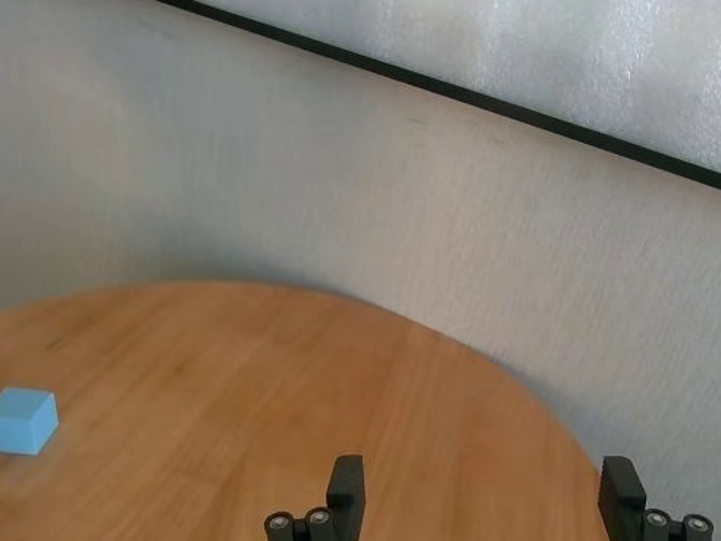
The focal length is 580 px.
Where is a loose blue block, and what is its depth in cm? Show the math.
Position in the image: (19, 421)
Edge pixels: (16, 455), (22, 388)
Apparent span = sqrt((22 - 16)^2 + (455 - 388)^2) = 67 px
Real span: about 4.4 cm
Depth = focal length * real span / apparent span = 580 * 4.4 / 67 = 38.1 cm
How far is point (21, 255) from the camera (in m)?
0.88
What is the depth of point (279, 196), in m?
0.64
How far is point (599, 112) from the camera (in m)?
0.45
